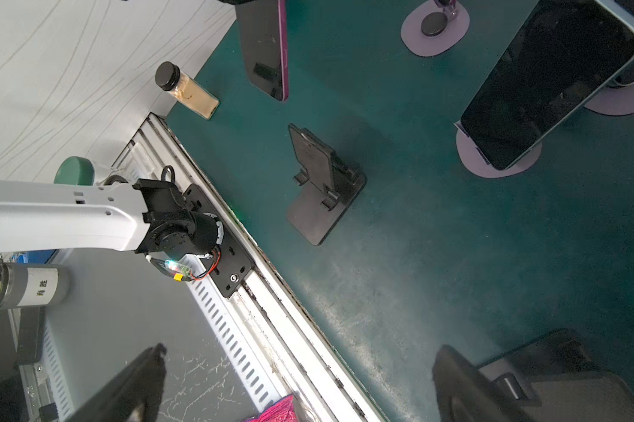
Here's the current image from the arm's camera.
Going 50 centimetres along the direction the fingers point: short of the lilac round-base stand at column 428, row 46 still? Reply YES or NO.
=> NO.
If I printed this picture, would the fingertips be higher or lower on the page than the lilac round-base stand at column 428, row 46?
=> Lower.
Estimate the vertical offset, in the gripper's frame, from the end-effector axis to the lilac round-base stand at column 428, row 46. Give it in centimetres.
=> Up 8.8 centimetres.
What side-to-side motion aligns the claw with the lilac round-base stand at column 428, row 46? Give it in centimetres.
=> Right 18.4 centimetres.
